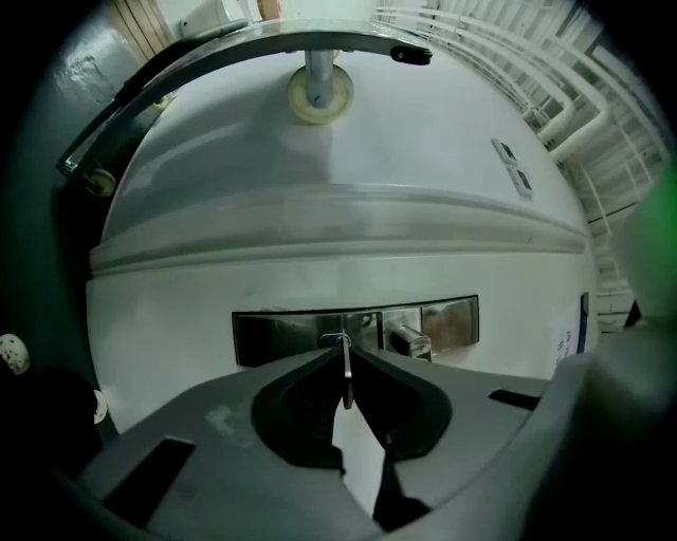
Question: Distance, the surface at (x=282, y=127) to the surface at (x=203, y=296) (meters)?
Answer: 0.344m

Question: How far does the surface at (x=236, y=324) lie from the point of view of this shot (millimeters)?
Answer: 167mm

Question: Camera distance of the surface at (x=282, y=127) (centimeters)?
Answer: 25.1cm

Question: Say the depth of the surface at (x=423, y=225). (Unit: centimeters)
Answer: 20.3cm

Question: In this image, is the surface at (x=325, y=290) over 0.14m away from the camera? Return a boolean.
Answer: True

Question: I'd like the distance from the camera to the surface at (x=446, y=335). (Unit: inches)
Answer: 6.5in

